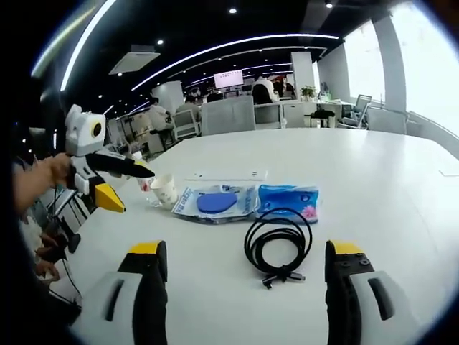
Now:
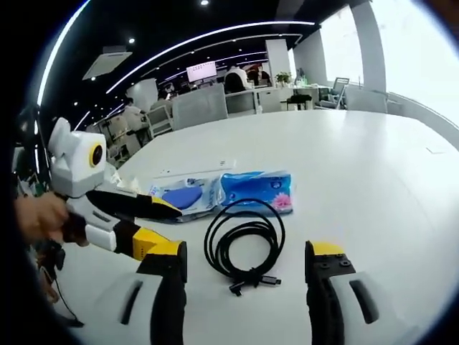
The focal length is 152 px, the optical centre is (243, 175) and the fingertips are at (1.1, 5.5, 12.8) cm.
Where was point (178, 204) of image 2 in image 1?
[214, 207]
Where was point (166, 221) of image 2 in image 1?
[201, 222]
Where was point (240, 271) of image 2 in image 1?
[272, 267]
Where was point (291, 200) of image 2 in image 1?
[316, 212]
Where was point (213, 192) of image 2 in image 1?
[249, 200]
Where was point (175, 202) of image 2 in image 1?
[211, 205]
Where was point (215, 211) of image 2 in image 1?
[250, 217]
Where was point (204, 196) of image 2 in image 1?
[240, 202]
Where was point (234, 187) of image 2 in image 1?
[269, 197]
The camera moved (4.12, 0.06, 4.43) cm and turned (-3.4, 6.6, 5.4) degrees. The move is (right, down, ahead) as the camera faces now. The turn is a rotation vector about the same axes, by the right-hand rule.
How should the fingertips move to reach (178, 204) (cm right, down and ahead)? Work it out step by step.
Match in image 1: (214, 207)
Lens distortion: too large to triangulate
Depth ≈ 31.8 cm
Right of the camera ≈ -14.7 cm
Down from the camera ≈ 6.5 cm
From the fingertips = (right, down, depth) − fingertips = (-14.7, 6.5, 31.8) − (1.1, 5.5, 12.8) = (-15.8, 1.0, 19.0) cm
Between the fingers? no
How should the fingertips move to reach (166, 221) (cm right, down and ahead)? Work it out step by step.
Match in image 1: (201, 222)
Lens distortion: too large to triangulate
Depth ≈ 30.2 cm
Right of the camera ≈ -17.5 cm
Down from the camera ≈ 10.5 cm
From the fingertips = (right, down, depth) − fingertips = (-17.5, 10.5, 30.2) − (1.1, 5.5, 12.8) = (-18.6, 5.0, 17.4) cm
Between the fingers? no
